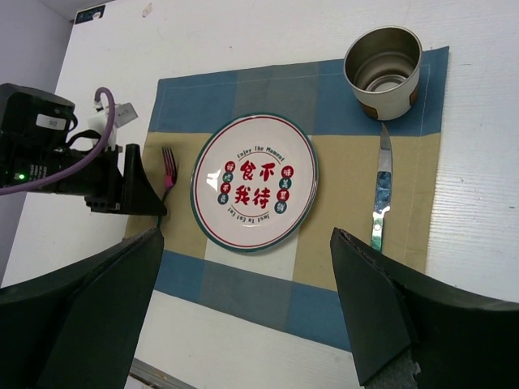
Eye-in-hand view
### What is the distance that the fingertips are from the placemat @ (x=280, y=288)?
11.1 inches

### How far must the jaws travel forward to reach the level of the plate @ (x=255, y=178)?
9.1 inches

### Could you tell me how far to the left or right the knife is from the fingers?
6.1 inches right

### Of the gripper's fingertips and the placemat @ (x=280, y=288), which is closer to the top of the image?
the gripper's fingertips

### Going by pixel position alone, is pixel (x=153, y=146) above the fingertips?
yes

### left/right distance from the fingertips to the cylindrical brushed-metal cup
6.0 inches right

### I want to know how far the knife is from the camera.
15.1 inches

